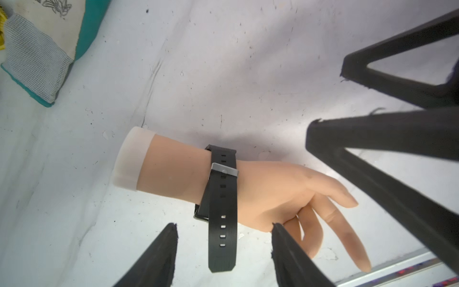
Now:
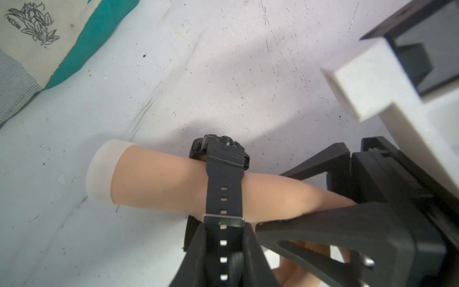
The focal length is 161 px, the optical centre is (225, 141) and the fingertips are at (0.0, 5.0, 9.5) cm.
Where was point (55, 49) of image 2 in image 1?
[71, 19]
